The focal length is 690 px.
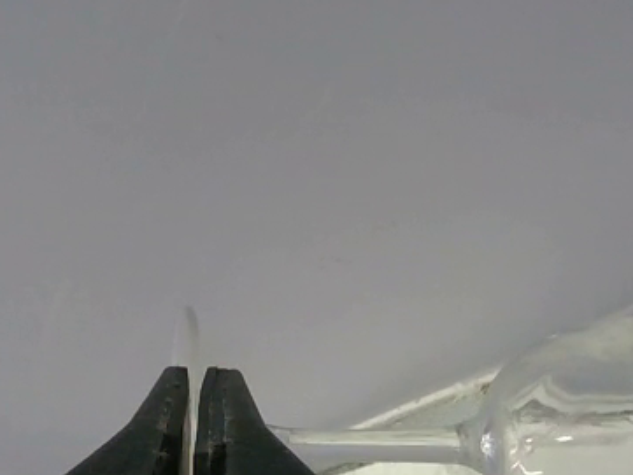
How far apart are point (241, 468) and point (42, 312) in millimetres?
380

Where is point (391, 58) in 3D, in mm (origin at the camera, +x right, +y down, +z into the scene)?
(24, -59, 240)

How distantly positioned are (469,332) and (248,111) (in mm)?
252

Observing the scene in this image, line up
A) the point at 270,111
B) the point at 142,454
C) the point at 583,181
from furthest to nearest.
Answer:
the point at 583,181 → the point at 270,111 → the point at 142,454

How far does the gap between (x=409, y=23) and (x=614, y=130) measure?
0.099 metres

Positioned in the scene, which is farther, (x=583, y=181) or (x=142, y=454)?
(x=583, y=181)

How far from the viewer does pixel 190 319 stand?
43.3 cm

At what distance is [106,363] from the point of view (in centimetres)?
51.4

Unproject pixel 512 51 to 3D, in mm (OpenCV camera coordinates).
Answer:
(63, -60, 239)

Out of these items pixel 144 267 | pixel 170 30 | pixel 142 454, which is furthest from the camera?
pixel 144 267

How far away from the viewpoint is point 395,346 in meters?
0.477

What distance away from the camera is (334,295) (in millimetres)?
404

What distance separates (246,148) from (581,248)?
0.179 metres

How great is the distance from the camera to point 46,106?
255 mm

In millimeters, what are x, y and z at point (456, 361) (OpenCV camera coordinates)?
(100, 90, 506)

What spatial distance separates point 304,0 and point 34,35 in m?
0.090

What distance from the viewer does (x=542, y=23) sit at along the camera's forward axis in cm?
22.9

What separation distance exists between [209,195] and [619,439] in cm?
21.1

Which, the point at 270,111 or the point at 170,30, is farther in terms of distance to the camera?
the point at 270,111

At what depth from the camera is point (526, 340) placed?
0.464 m

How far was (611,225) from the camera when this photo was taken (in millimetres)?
335

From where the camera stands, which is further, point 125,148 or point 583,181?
point 583,181

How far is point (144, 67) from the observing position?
239mm
